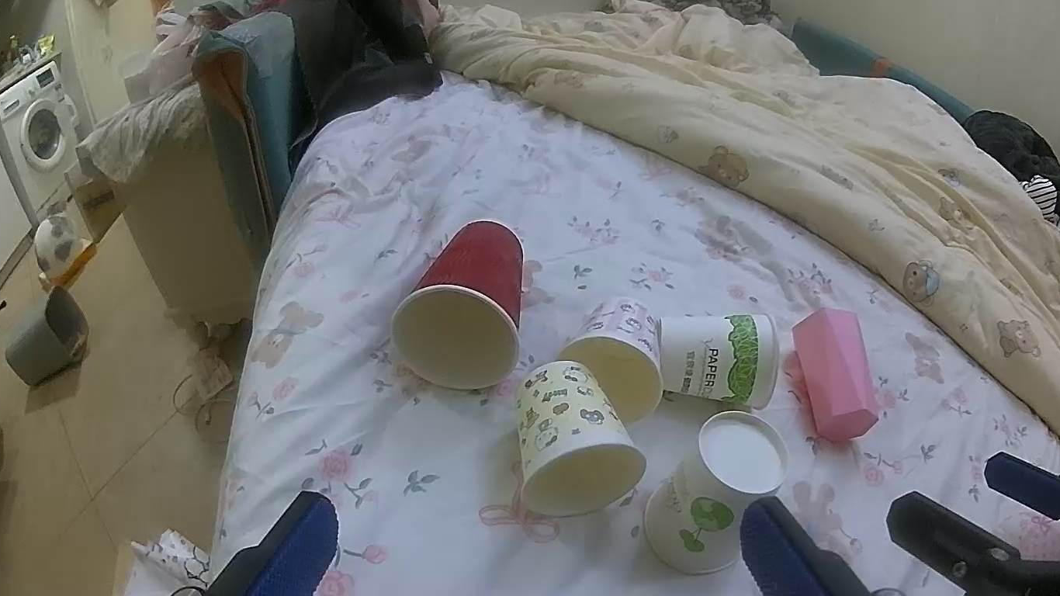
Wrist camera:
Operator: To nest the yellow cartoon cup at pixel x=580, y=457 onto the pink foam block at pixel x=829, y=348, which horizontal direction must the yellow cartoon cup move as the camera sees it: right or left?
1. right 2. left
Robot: 1.
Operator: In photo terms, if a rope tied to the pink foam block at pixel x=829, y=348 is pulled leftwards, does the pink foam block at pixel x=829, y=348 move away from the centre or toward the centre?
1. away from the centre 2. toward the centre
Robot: 2.
